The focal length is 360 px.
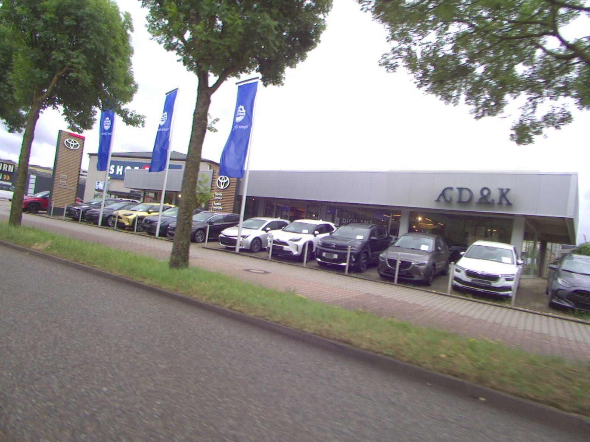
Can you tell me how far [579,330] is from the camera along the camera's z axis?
7330 mm

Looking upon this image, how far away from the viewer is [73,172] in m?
26.1

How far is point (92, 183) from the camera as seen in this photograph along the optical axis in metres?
73.4

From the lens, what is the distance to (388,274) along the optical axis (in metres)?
11.6

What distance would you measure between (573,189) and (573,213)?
82cm

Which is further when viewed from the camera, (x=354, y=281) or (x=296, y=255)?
(x=296, y=255)

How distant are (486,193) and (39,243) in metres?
14.7

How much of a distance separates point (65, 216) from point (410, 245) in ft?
65.8

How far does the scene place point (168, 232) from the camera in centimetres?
1779

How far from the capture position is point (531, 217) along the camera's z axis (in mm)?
14358

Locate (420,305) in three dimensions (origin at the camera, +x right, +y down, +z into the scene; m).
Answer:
(2.93, 1.89, 8.30)

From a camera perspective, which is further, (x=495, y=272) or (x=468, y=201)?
(x=468, y=201)

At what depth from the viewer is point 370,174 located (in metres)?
17.4

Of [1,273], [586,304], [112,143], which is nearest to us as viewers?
[1,273]

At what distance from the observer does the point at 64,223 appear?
20591mm

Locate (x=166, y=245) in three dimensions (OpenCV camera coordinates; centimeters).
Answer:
(-520, 97, 1511)

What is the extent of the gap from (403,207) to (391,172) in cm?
198

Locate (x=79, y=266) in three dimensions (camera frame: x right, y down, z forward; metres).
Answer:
(-4.65, 0.95, 8.13)

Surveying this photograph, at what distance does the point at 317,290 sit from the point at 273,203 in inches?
711

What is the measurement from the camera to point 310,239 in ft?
47.4

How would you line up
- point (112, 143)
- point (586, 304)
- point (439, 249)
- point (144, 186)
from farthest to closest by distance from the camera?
1. point (144, 186)
2. point (112, 143)
3. point (439, 249)
4. point (586, 304)

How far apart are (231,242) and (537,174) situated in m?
12.1

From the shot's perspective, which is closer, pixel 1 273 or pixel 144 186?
pixel 1 273
